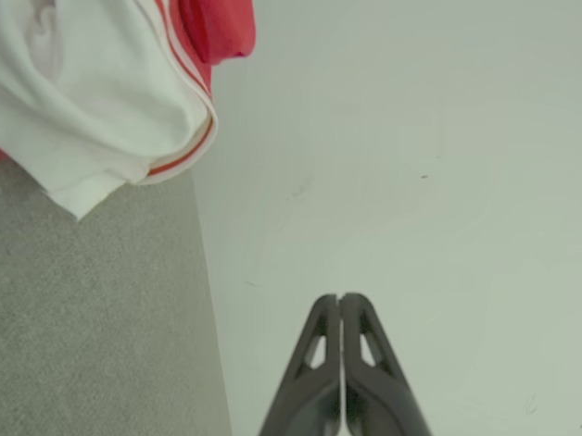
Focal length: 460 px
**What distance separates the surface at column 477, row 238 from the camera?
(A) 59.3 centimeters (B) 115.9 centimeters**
A

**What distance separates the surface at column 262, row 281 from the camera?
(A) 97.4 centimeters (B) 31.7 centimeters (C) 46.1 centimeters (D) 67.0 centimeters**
D

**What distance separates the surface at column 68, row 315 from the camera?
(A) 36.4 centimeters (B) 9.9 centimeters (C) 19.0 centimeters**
C

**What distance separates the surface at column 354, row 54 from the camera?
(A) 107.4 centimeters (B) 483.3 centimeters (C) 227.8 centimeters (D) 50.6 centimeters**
D

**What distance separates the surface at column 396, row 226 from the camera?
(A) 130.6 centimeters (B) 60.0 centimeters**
B

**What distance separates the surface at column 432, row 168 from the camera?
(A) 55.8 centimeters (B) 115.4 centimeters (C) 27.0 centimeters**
A

